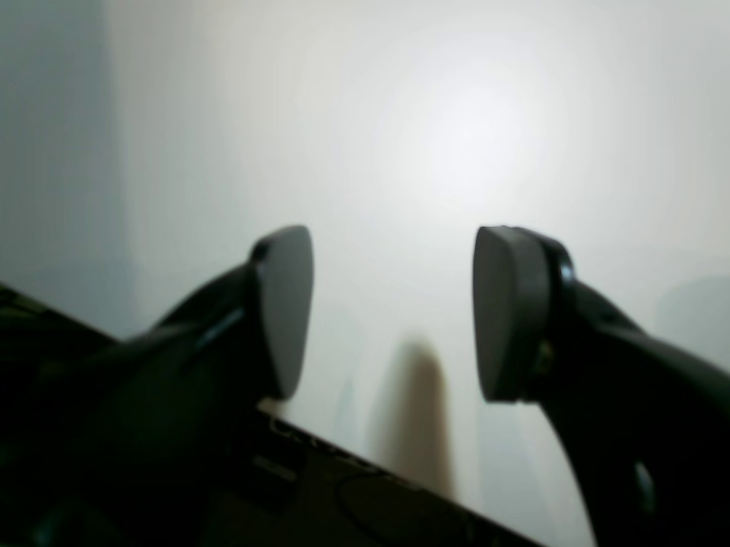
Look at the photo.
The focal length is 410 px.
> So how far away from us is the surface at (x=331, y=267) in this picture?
About 15.7 centimetres from the camera.
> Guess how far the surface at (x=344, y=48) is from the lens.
Maybe 17.8 centimetres.
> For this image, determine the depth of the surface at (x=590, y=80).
16.9 centimetres.
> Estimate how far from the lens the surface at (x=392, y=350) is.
It's roughly 15.0 centimetres from the lens.
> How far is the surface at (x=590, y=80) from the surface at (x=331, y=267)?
That's roughly 13.5 centimetres.
